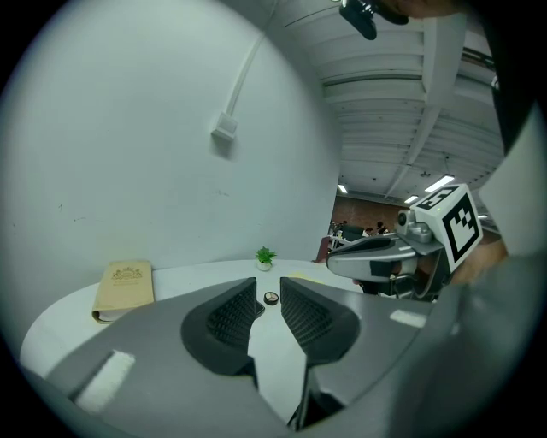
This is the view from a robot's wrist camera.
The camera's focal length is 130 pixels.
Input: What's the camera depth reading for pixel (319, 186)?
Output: About 131.2cm from the camera.
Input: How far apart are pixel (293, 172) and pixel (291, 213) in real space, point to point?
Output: Best guess: 30.9cm.
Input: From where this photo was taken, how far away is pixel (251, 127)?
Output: The depth is 55.0cm.
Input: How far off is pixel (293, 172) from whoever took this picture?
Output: It's about 89.1cm away.
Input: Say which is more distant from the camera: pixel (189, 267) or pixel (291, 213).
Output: pixel (291, 213)
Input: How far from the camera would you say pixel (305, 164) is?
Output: Maybe 100.2cm.
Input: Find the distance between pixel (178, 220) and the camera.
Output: About 41.1cm from the camera.
